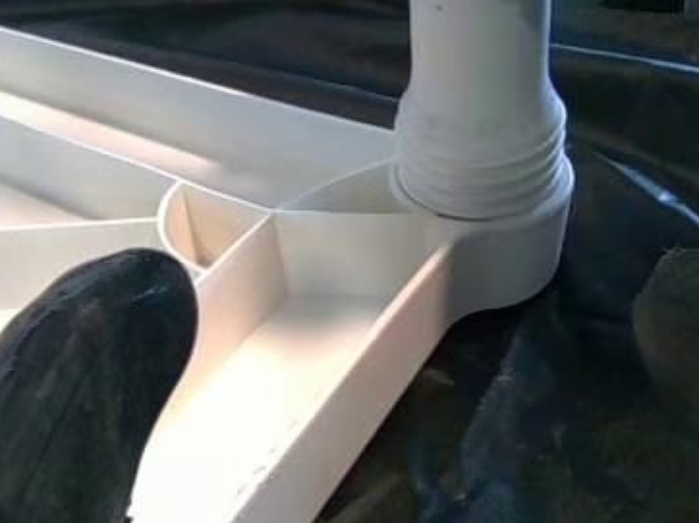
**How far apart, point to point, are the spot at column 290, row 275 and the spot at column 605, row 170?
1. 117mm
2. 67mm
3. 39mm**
1

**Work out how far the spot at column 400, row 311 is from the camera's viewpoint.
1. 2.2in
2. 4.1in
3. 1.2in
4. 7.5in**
4

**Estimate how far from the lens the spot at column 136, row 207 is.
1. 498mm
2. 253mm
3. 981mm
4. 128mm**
2

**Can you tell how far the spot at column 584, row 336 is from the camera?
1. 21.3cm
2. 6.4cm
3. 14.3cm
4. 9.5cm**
1

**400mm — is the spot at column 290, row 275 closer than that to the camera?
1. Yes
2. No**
1

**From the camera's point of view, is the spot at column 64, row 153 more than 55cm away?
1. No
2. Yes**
1

